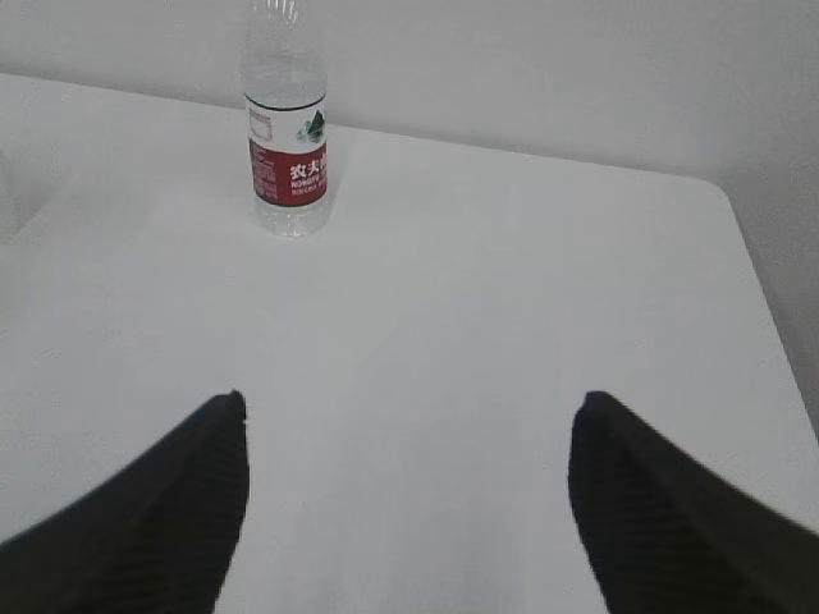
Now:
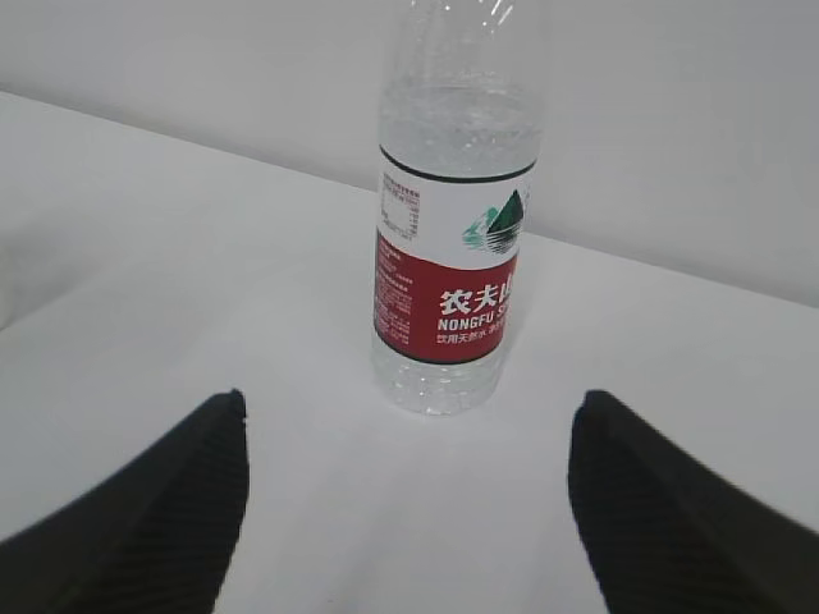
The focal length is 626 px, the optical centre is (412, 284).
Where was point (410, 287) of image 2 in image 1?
[273, 167]
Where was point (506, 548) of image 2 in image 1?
[342, 284]
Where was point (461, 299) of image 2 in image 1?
[300, 170]
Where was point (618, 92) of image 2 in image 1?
[376, 25]
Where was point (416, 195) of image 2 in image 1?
[269, 118]
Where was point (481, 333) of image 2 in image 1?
[314, 186]
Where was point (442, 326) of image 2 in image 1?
[293, 185]
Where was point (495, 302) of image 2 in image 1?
[318, 169]
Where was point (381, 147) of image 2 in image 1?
[246, 94]
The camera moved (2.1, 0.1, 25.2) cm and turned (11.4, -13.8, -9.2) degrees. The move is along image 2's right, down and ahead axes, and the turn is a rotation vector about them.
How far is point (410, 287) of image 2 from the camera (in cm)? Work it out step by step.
Match in image 1: (273, 167)
Lens distortion: small
With the camera's turn undone = (273, 167) rotated by (-11.4, 13.8, 9.2) degrees = (437, 286)
Shift in x = 437 - 410 = 27 px
Pixels from centre = 437 - 412 = 25 px
Depth = (focal length * move right - pixels from centre * move ahead) / shift = (626 * 2.1 - 25 * 25.2) / 27 = (1314.6 - 630) / 27 = 684.6 / 27 = 25.4 cm
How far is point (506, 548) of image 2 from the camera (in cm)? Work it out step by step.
Match in image 1: (342, 284)
Lens distortion: small
With the camera's turn undone = (342, 284) rotated by (-11.4, 13.8, 9.2) degrees = (484, 411)
Shift in y = 411 - 548 = -137 px
Pixels from centre = 411 - 284 = 127 px
Depth = (focal length * move down - pixels from centre * move ahead) / shift = (626 * 0.1 - 127 * 25.2) / (-137) = (62.6 - 3200.4) / (-137) = -3137.8 / (-137) = 22.9 cm
